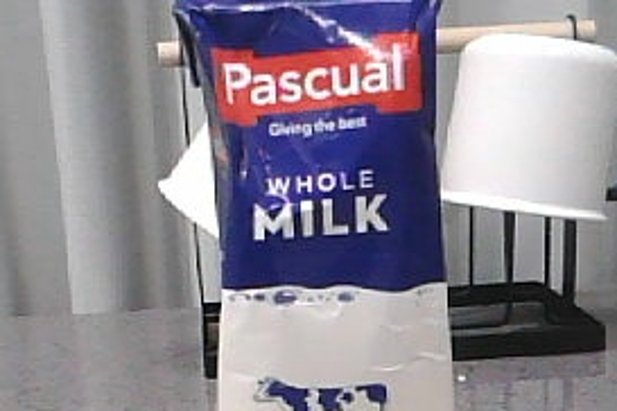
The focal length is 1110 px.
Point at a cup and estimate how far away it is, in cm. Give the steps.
Location: (536, 100)
Endpoints: (540, 213), (570, 41)
Apparent size = √((570 − 540)² + (213 − 41)²) = 175 px
Physical size ≈ 8.6 cm
Distance from the camera = focal length × physical size / apparent size = 1110 × 8.6 / 175 = 54.5 cm
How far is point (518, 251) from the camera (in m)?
0.792
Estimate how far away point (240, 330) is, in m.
0.311
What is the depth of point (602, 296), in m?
0.769
